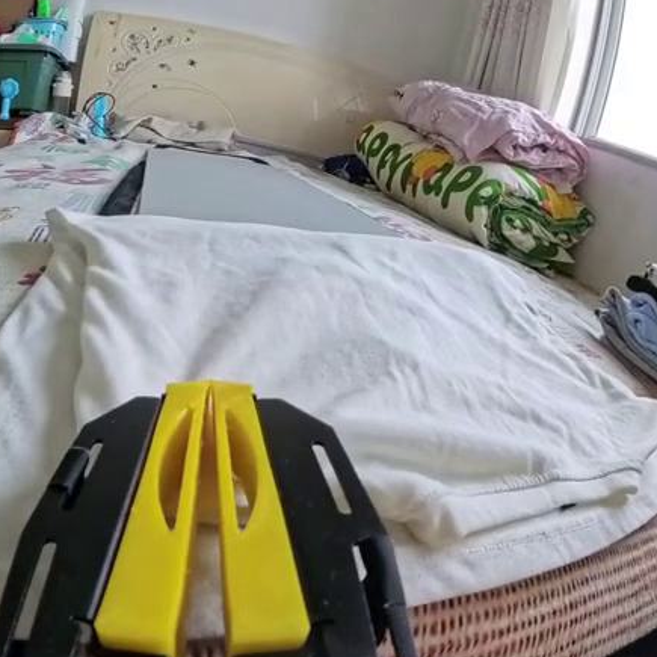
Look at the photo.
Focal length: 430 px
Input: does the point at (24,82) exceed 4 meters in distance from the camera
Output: No
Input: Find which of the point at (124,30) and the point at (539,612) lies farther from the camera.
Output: point at (124,30)
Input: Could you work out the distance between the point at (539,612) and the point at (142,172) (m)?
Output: 1.26
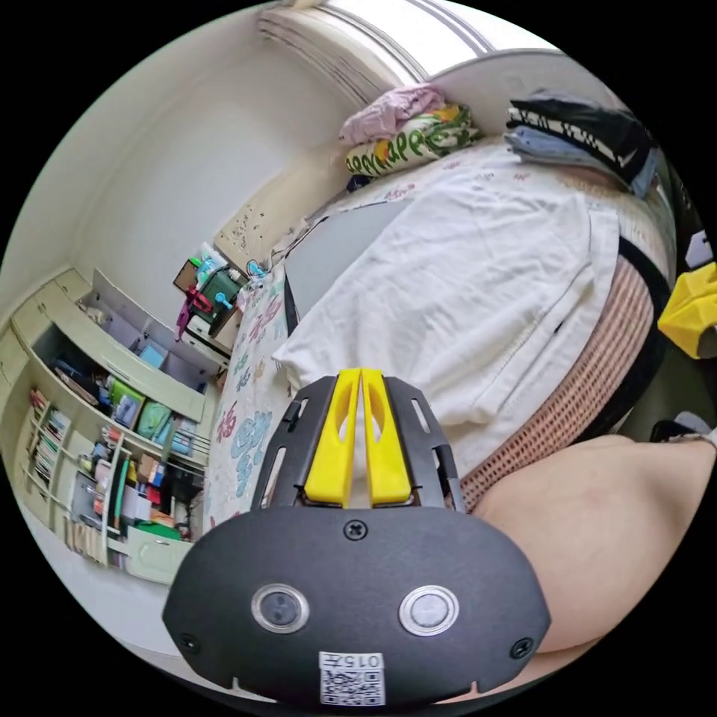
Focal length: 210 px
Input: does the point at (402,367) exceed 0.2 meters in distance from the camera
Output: Yes
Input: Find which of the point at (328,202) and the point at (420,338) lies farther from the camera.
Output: point at (328,202)
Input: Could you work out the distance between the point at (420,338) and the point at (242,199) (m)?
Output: 3.37
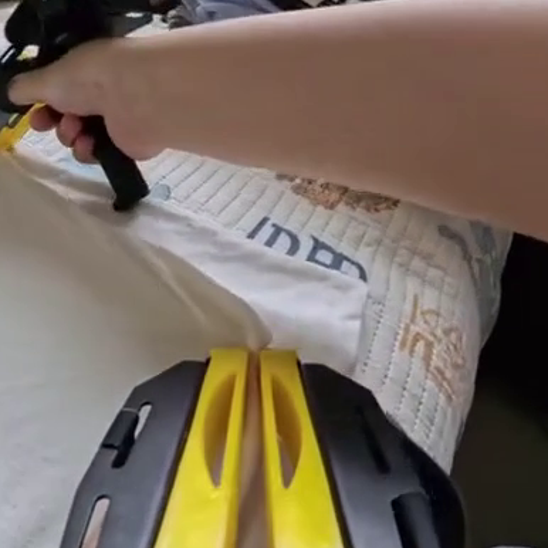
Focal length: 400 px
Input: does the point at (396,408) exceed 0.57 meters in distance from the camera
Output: No
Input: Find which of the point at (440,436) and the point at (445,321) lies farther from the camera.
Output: point at (445,321)
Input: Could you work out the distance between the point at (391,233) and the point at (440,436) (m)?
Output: 0.23
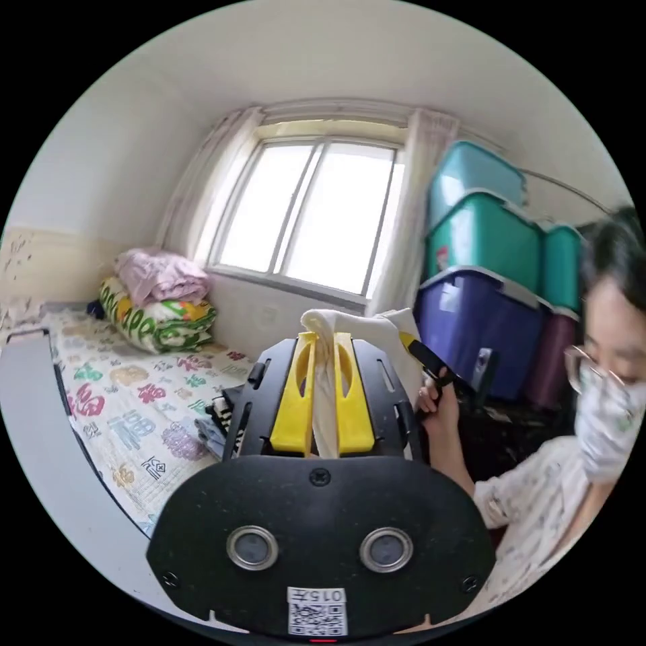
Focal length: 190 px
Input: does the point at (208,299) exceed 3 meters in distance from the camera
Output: No
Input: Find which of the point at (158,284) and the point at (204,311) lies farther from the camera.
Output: point at (204,311)
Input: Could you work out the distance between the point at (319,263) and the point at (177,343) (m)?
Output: 1.59
